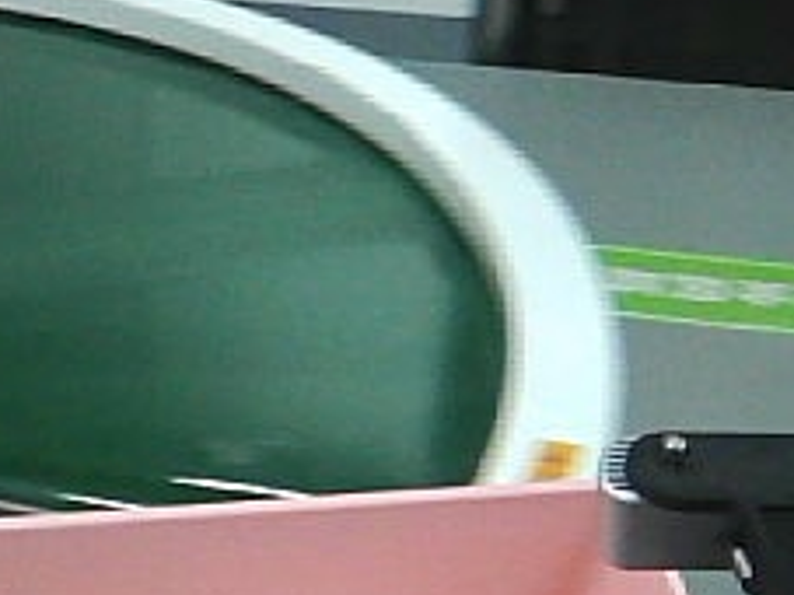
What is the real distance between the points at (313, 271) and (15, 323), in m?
0.214
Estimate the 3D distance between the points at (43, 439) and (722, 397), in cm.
39.2
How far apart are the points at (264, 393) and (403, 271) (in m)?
0.199
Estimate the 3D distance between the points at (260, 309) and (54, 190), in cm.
26.5
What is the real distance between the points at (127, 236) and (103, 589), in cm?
79.1
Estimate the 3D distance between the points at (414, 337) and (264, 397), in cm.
12.6
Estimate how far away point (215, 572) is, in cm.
50.2
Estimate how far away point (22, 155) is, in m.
1.399
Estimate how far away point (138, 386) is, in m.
1.071
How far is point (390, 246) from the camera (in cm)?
124.6
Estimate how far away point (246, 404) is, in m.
1.043
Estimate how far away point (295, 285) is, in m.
1.206
